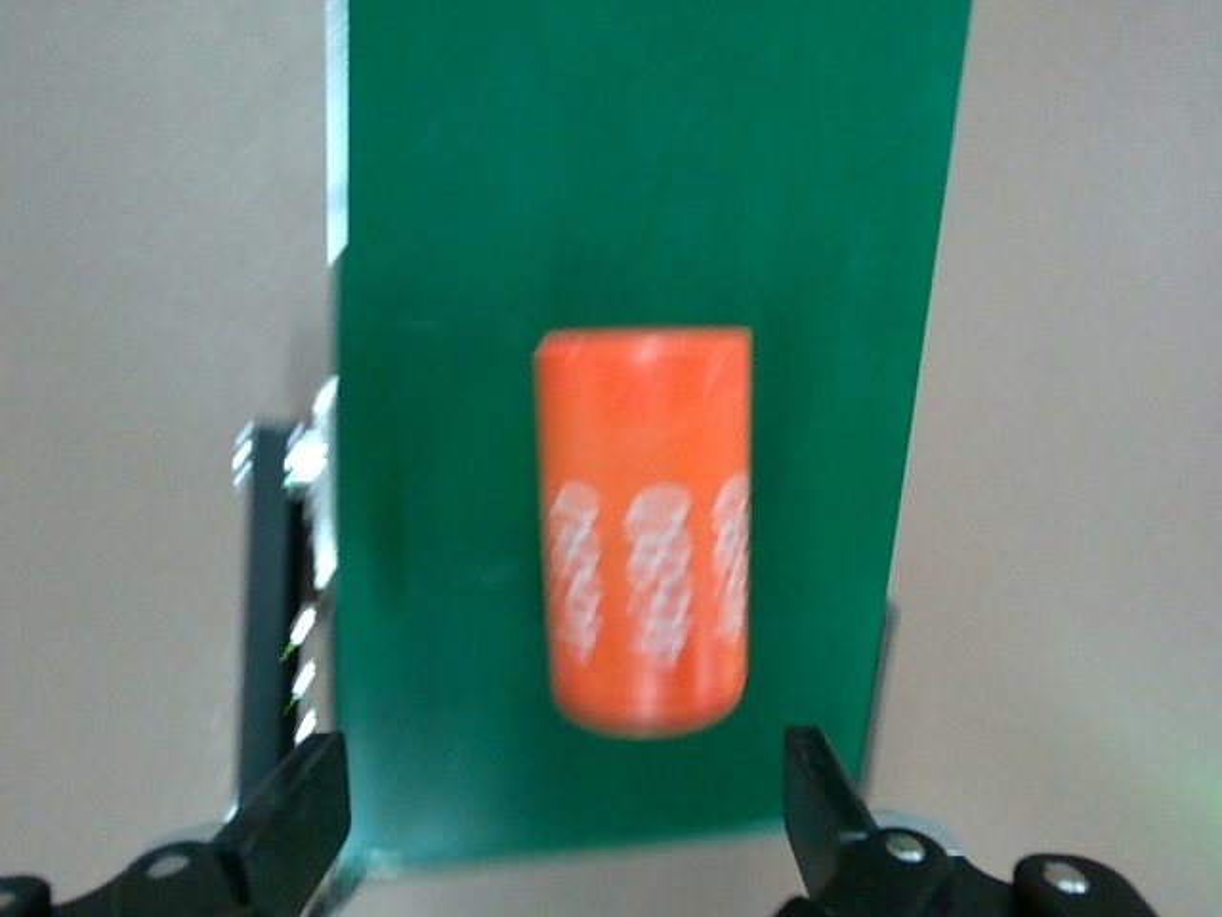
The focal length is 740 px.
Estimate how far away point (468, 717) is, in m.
0.191
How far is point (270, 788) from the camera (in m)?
0.125
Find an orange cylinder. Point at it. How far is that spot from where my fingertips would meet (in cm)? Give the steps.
Where the fingertips would meet: at (570, 746), depth ≈ 16.4 cm
Orange cylinder: at (642, 405), depth ≈ 15.2 cm
Ahead = object depth - fingertip depth = 15.2 - 16.4 = -1.2 cm
Right of the fingertips ≈ 1.6 cm
Down from the fingertips ≈ -7.5 cm
Straight-line distance = √(ahead² + right² + down²) = √((-1.2)² + 1.6² + (-7.5)²) = 7.8 cm
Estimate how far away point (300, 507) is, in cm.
19.7
